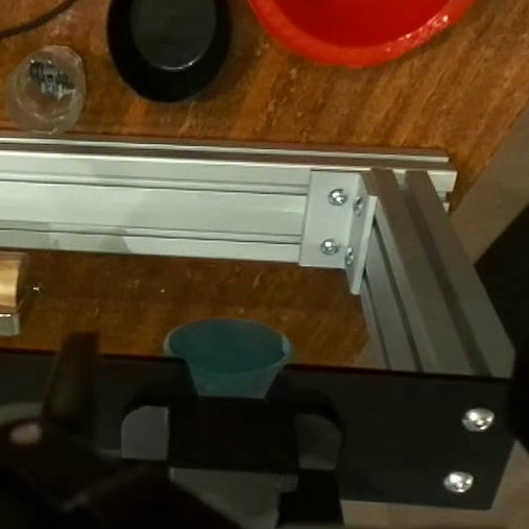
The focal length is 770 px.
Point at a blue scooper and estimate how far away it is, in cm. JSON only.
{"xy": [227, 353], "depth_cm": 40.8}
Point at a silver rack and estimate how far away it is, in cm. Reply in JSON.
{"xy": [120, 203], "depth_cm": 55.3}
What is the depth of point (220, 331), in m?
0.438
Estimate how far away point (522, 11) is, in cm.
50.0
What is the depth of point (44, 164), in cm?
53.9
